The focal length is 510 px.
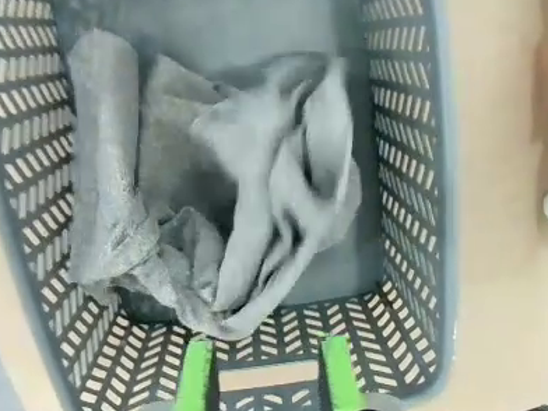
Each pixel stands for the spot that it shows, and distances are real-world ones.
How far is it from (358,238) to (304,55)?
13.5 cm

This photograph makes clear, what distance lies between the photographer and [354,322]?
346 millimetres

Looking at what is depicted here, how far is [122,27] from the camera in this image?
309mm

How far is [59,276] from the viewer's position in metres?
0.272

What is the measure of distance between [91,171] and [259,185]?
0.290ft

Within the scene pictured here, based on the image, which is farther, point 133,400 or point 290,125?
point 133,400

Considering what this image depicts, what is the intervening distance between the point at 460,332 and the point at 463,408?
92 mm

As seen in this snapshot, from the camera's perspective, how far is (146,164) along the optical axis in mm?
288

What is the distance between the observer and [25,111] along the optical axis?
9.95 inches

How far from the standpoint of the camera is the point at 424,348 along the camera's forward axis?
28.7cm

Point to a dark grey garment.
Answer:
(224, 200)

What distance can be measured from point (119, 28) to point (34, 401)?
0.335 m

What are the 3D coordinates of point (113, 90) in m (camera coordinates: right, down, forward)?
(-0.087, -0.063, 0.263)

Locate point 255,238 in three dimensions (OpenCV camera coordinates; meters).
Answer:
(-0.010, 0.017, 0.265)

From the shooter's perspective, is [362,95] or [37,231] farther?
[362,95]

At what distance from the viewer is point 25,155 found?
24.8cm

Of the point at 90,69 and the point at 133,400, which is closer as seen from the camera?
the point at 90,69

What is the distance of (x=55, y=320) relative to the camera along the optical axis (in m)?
0.259
